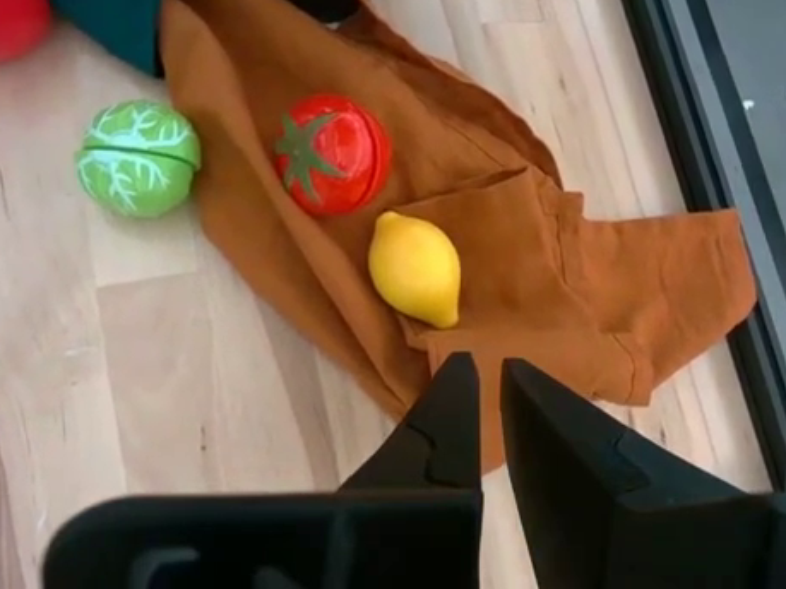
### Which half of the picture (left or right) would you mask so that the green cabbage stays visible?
right

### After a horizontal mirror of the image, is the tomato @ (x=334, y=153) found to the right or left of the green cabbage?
left

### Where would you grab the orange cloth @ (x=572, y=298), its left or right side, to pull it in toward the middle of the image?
left

